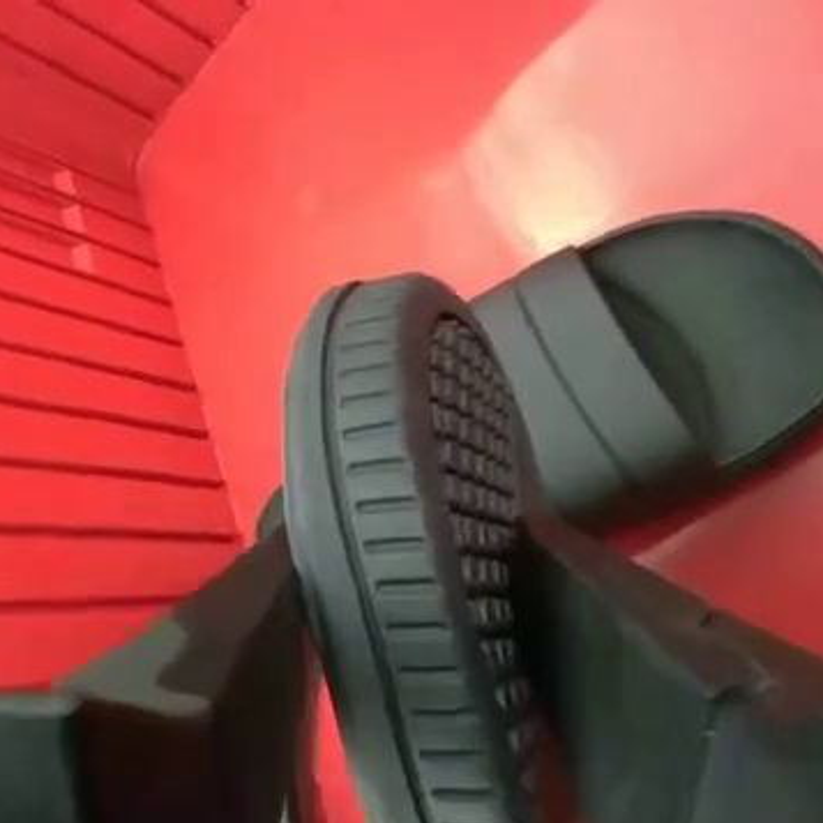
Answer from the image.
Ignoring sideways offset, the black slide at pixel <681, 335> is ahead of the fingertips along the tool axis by 5.4 inches.
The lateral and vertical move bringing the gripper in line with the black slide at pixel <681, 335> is 3.7 inches to the right and 0.0 inches up.
